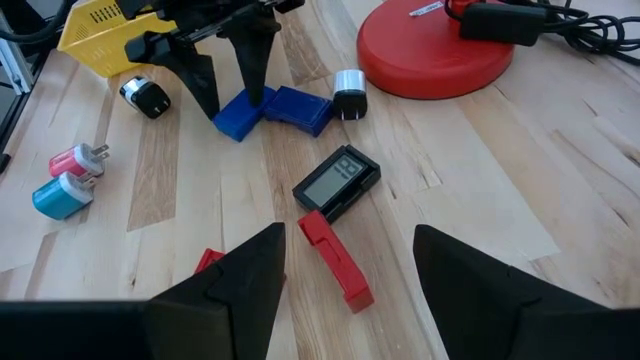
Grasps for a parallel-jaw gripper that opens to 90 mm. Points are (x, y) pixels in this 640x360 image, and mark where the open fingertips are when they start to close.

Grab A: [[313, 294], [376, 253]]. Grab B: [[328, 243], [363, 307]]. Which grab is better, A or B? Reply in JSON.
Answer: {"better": "A", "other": "finger_hits_object"}

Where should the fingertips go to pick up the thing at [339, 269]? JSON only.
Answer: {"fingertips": [[316, 280], [362, 249]]}

